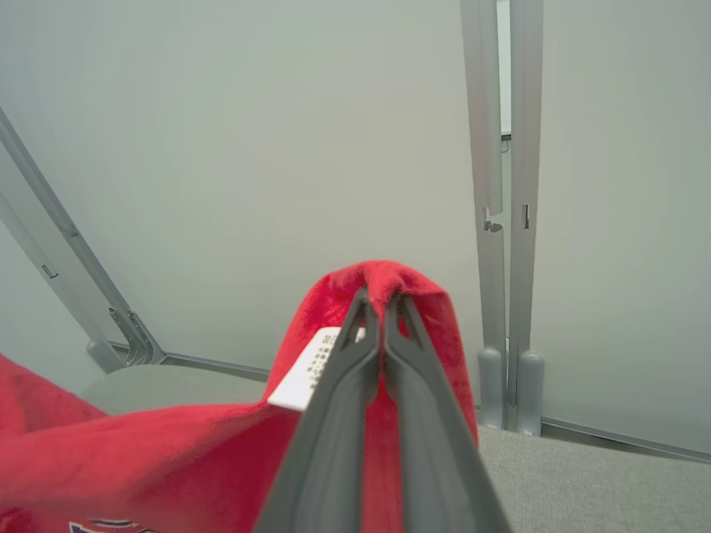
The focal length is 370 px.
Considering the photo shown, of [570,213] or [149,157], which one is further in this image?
[149,157]

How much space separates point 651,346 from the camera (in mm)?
494

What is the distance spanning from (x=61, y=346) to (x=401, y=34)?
1005 mm

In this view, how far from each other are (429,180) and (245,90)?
302mm

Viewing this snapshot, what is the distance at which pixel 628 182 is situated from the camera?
0.406 m

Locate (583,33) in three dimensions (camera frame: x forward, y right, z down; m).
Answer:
(0.356, 0.234, -0.240)

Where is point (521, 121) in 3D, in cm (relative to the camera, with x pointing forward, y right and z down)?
(42.0, 19.7, -17.2)

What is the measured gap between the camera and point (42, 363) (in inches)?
33.23

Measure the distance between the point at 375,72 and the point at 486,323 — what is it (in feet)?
1.342

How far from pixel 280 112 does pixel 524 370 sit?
1.847 feet

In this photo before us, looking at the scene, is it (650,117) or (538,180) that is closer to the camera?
(650,117)

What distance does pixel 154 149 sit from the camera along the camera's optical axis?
67.0cm

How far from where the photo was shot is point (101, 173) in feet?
2.492

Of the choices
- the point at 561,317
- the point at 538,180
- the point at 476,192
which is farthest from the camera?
the point at 561,317

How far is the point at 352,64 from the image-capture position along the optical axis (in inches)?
18.31

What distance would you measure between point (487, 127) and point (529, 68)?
0.246ft

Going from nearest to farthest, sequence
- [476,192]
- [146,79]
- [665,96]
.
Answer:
[665,96], [476,192], [146,79]

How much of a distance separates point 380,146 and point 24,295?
0.860 meters

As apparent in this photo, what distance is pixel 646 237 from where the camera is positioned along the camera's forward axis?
426mm

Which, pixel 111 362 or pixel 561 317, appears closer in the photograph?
pixel 561 317

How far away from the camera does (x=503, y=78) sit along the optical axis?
407 mm

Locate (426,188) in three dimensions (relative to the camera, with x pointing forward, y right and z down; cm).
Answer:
(50.9, 10.0, -11.0)

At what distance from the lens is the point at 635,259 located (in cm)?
44.5
